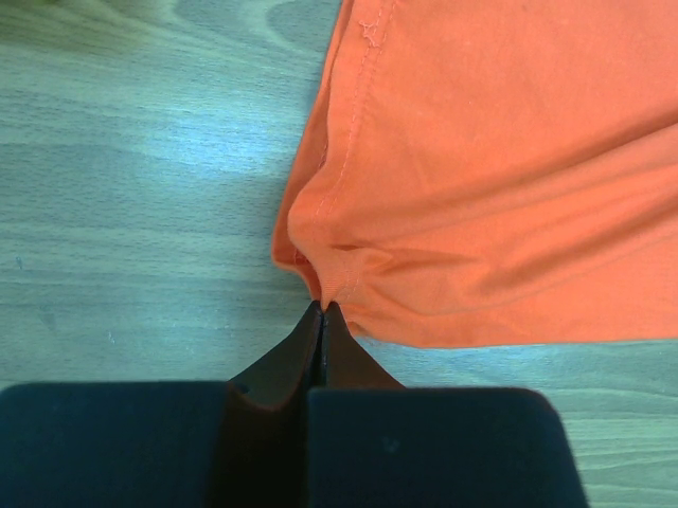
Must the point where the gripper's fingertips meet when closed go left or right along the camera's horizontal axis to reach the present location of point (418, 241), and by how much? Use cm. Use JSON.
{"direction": "right", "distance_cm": 4.1}

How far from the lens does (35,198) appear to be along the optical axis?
0.549 ft

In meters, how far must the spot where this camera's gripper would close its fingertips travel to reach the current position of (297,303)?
0.042

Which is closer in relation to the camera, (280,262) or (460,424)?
(460,424)

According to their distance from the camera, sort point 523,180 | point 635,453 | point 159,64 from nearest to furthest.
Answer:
point 159,64, point 523,180, point 635,453

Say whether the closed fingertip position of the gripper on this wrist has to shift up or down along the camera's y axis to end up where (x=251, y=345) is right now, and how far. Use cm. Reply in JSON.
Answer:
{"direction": "down", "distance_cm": 2.1}

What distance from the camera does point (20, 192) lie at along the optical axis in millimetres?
166

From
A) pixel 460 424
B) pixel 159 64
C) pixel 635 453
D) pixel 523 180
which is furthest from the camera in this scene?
pixel 635 453

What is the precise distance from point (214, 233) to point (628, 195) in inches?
7.66

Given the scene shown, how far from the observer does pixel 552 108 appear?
0.608 ft

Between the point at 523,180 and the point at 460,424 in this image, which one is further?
the point at 523,180

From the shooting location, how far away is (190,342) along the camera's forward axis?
186 mm

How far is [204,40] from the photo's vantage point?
0.165m

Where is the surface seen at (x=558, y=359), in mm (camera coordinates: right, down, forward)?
(112, 52, 213)

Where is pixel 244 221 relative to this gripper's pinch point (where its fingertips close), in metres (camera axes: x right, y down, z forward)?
(-0.036, -0.035, 0.030)

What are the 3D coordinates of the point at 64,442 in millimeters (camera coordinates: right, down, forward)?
(-21, 14, 31)

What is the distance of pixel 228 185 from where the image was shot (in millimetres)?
176

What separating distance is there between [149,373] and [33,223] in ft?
0.260

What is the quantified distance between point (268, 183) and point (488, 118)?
10.1 cm

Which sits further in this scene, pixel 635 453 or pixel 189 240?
pixel 635 453

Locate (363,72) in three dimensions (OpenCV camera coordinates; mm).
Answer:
(9, -78, 172)

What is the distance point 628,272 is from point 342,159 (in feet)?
0.508

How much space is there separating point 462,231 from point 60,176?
172mm

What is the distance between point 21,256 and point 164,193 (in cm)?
6.5

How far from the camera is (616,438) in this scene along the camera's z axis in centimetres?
22.7

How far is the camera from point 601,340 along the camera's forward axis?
211mm

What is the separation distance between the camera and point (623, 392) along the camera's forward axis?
22.2 cm
